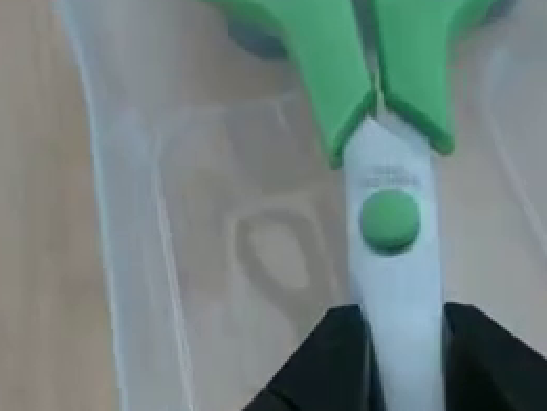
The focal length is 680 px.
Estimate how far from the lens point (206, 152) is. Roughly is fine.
The camera is 23 centimetres from point (206, 152).

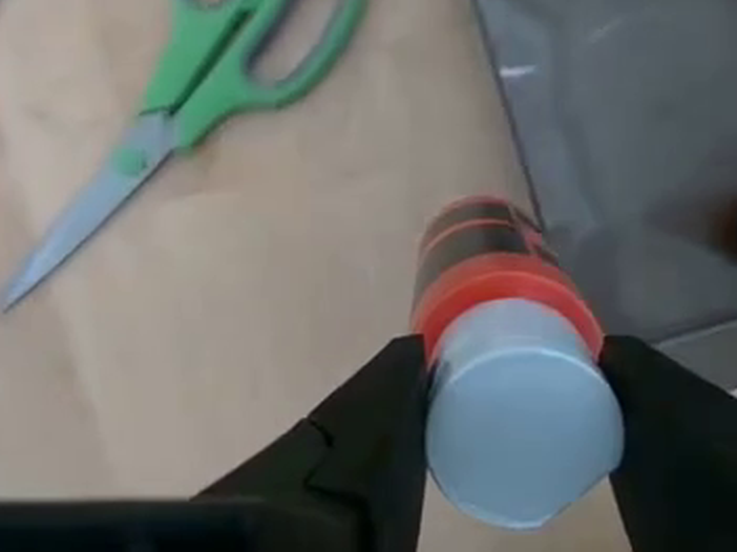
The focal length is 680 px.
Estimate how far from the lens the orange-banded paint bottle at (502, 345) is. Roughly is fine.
The camera is 9 centimetres from the orange-banded paint bottle at (502, 345).

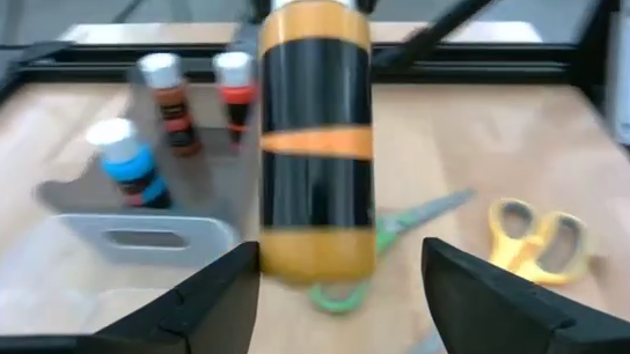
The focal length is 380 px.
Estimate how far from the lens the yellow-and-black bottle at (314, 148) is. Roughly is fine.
The camera is 10 centimetres from the yellow-and-black bottle at (314, 148).

